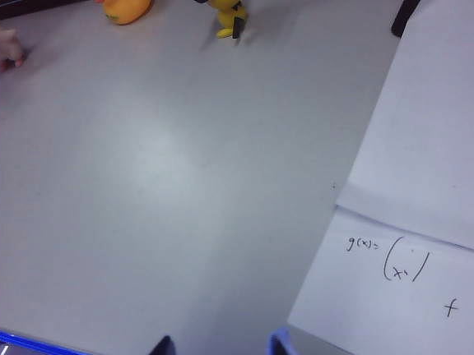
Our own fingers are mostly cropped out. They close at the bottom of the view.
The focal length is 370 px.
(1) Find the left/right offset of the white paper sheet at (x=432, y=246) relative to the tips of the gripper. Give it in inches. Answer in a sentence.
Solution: The lateral move that lines the hand up with the white paper sheet at (x=432, y=246) is 3.4 in to the right.
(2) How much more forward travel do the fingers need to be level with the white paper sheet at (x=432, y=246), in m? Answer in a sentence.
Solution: Along the tool axis, the white paper sheet at (x=432, y=246) sits beyond the tool tip by 0.070 m.
